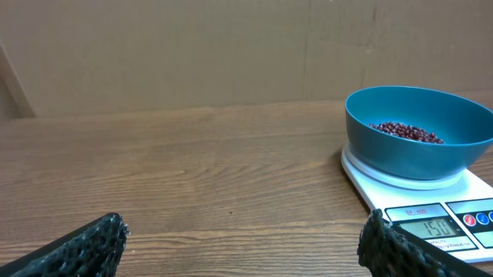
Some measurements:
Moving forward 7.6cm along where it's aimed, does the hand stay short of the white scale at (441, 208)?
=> yes
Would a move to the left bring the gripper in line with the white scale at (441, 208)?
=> no
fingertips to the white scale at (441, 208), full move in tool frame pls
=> 21.9cm to the right / 12.2cm down / 14.7cm forward
